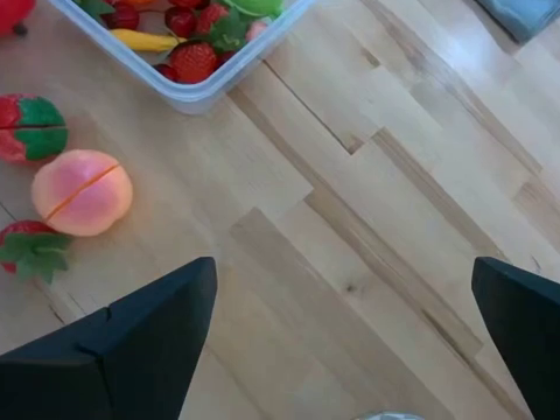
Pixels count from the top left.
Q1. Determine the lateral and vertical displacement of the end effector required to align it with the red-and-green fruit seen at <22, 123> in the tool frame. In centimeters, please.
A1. Left by 18.7 cm, up by 2.5 cm.

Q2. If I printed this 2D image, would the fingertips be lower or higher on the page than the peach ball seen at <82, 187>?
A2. Lower.

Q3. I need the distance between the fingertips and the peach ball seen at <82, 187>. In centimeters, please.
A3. 18.4 cm.

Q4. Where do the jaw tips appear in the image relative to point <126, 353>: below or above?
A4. Above.

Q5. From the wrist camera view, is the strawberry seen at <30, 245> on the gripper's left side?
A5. Yes.

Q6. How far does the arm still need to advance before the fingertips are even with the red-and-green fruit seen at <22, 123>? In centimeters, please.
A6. 13.0 cm.

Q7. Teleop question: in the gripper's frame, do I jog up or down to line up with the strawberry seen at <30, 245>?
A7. Down.

